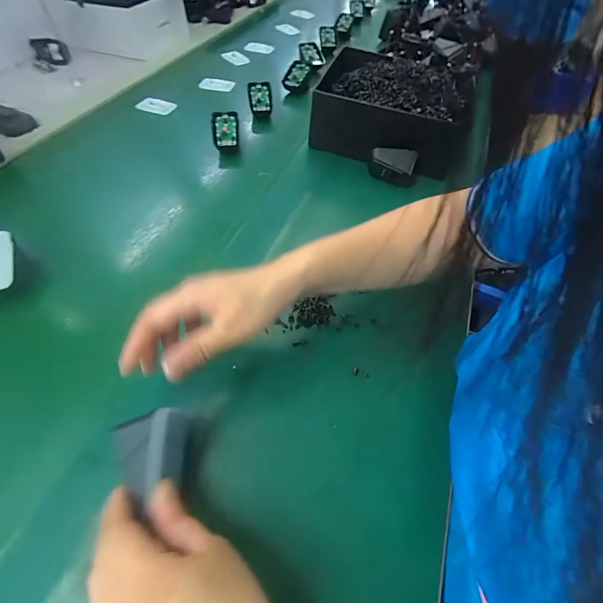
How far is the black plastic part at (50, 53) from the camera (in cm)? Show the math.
Edges: (30, 46), (69, 52)
Physical size: about 8.6 cm
Size in the image = sqrt((69 - 30)^2 + (52 - 46)^2) = 39 px
Focal length: about 320 px
Depth = focal length * physical size / size in the image = 320 * 8.6 / 39 = 70.6 cm
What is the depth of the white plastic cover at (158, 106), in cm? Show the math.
Edges: (138, 102), (173, 111)
Physical size: about 6.9 cm
Size in the image = sqrt((173 - 138)^2 + (111 - 102)^2) = 36 px
Depth = focal length * physical size / size in the image = 320 * 6.9 / 36 = 61.3 cm
